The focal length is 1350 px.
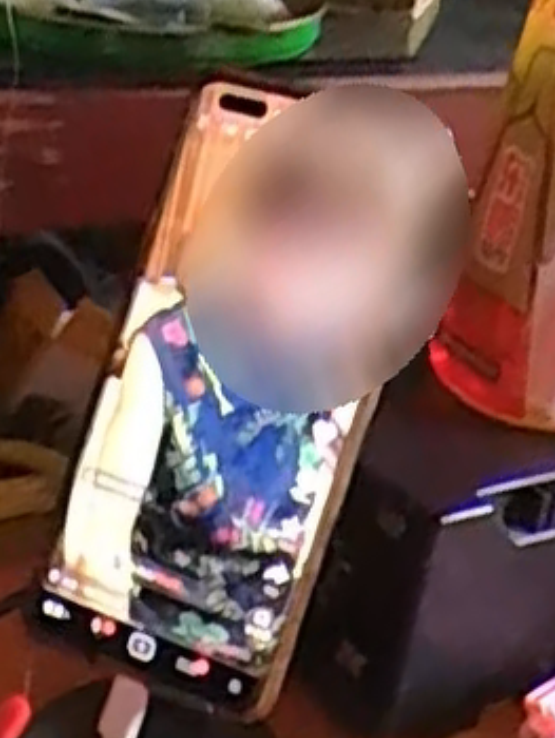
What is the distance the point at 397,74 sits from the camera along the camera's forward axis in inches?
19.69

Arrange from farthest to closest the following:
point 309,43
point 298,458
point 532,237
point 309,43
point 532,237
point 298,458

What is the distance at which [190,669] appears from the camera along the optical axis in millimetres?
359

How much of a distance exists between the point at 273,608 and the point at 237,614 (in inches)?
0.39

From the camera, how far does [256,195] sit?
1.225 ft

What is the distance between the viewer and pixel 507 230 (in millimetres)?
445

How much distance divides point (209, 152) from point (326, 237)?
41 mm

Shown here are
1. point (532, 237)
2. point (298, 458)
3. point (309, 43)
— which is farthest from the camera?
point (309, 43)

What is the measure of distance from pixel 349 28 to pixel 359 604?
0.743ft

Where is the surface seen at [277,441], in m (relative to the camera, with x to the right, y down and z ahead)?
(0.000, 0.019, 0.359)

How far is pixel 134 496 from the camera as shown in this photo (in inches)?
14.66

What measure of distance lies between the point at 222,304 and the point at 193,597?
3.20 inches

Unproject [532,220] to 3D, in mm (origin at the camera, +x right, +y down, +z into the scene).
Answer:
(81, -47, 437)

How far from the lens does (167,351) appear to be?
0.372 meters

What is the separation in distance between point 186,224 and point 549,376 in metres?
0.138

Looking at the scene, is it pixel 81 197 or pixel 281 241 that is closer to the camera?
pixel 281 241

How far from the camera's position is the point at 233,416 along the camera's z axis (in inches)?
14.37

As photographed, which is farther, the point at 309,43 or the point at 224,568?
the point at 309,43

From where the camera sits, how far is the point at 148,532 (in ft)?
1.206

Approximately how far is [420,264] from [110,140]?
5.17 inches

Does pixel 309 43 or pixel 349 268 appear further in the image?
pixel 309 43

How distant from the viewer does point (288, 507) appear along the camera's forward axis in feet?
1.177

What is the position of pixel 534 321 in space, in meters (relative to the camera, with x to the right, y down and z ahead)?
(0.082, -0.015, 0.441)
